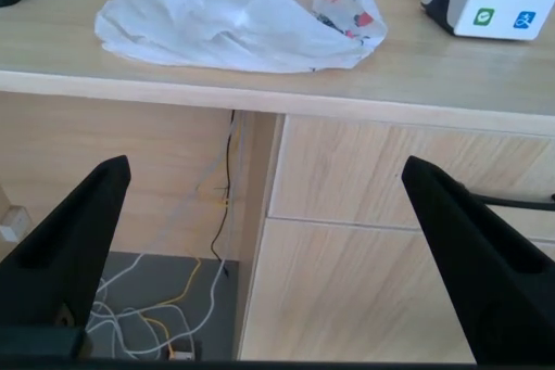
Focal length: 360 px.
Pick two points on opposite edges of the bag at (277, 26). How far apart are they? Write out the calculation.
Actual size ≈ 27.7 cm
Endpoints: (95, 26), (386, 26)
Size in pixels = 386 − 95 = 291 px
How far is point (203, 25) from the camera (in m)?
0.255
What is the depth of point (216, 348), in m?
1.076
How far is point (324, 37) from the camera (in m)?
0.281
